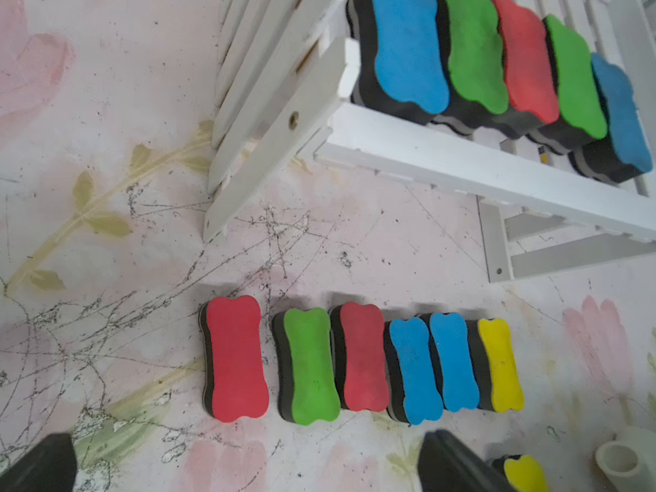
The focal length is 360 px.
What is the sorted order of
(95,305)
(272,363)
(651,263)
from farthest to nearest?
(651,263) > (272,363) > (95,305)

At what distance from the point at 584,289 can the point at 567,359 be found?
88mm

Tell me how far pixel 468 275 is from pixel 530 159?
7.51 inches

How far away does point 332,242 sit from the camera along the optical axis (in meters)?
0.312

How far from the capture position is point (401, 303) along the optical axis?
334 mm

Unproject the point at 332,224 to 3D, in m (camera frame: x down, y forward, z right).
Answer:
(-0.017, 0.316, 0.001)

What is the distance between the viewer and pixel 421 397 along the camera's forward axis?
296 millimetres

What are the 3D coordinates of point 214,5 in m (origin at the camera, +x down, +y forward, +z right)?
(-0.198, 0.307, -0.099)

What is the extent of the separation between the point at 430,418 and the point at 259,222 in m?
0.188

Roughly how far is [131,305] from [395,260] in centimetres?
22.4

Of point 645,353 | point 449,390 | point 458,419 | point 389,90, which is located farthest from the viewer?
point 645,353

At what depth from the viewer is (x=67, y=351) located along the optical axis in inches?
7.43

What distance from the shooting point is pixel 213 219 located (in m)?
0.239

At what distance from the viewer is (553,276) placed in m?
0.454

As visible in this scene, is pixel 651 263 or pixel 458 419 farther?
pixel 651 263

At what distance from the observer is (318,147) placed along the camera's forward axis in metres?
0.145

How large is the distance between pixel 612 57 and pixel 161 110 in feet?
1.117

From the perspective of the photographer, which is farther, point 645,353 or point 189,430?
point 645,353

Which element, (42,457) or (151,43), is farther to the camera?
(151,43)

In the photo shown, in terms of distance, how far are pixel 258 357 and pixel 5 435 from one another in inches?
5.73

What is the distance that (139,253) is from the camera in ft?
0.736

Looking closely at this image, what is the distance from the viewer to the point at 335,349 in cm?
27.9

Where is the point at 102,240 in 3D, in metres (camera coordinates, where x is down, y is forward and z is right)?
(-0.004, 0.214, -0.146)
